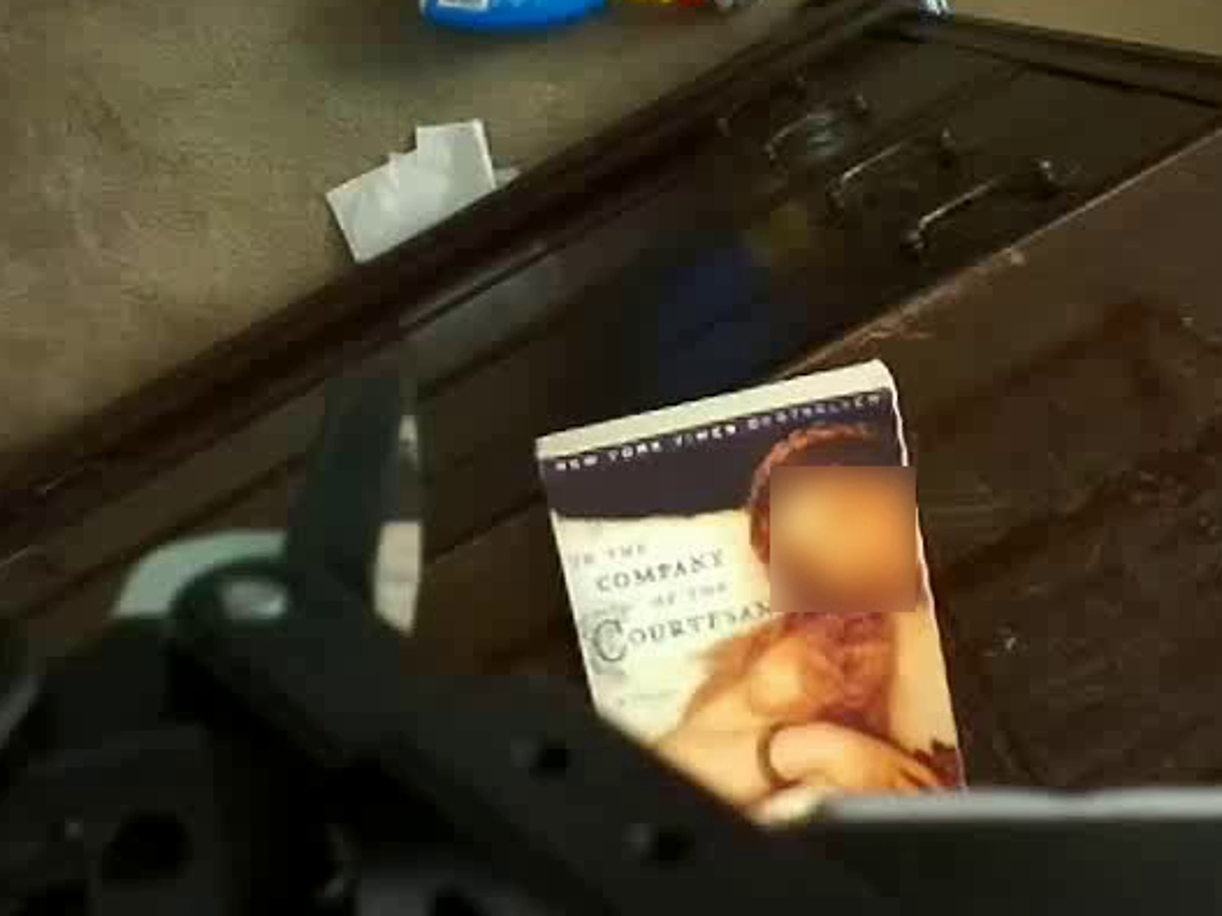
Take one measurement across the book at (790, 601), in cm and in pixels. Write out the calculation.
True size ≈ 13.2 cm
Endpoints: (581, 648), (927, 571)
Size in the image = √((927 - 581)² + (648 - 571)²) = 354 px
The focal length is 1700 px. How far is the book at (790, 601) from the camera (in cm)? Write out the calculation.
Depth = focal length × true size / size in the image = 1700 × 13.2 / 354 = 63.4 cm
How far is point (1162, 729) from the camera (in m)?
0.69
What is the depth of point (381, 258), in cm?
137.2
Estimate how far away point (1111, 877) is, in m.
0.09
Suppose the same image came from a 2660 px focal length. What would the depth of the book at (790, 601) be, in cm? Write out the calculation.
Depth = focal length × true size / size in the image = 2660 × 13.2 / 354 = 99.2 cm
